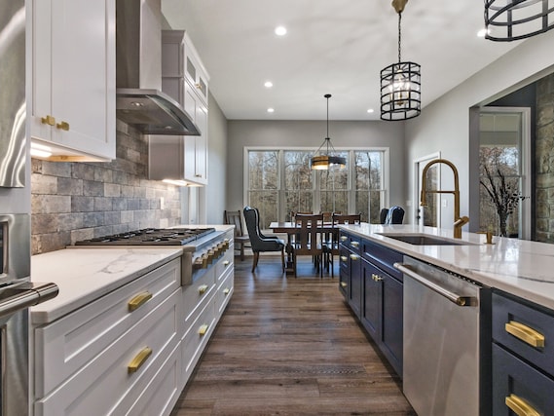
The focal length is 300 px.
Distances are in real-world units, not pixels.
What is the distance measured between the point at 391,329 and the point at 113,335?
159cm

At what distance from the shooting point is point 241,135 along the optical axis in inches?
269

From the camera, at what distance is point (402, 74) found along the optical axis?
277 cm

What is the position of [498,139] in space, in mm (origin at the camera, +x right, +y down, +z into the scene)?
(3695, -1133, 4872)

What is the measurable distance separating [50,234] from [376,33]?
3.58 m

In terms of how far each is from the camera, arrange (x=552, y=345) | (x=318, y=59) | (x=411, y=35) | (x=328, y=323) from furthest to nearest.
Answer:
(x=318, y=59), (x=411, y=35), (x=328, y=323), (x=552, y=345)

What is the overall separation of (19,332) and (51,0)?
3.88ft

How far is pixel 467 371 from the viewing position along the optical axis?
3.57 ft

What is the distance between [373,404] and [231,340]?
48.8 inches

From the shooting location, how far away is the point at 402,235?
7.84ft

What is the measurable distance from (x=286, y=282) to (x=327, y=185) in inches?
125

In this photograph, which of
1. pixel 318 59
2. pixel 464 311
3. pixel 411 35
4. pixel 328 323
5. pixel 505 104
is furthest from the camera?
pixel 505 104

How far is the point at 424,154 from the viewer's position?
589 cm

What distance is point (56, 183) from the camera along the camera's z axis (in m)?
1.66

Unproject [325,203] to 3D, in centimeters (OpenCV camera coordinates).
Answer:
(113, -11, 693)

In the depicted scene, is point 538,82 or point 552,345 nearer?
point 552,345

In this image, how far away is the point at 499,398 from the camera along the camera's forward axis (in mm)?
939

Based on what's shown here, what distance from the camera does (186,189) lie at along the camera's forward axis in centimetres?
395

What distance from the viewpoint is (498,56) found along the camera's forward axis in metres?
3.83

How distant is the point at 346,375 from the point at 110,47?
2.37 metres

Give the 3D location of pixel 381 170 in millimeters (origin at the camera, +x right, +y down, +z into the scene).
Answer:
(2437, -863, 6938)

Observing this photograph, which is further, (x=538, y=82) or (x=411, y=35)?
(x=538, y=82)

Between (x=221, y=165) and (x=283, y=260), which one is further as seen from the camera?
(x=221, y=165)
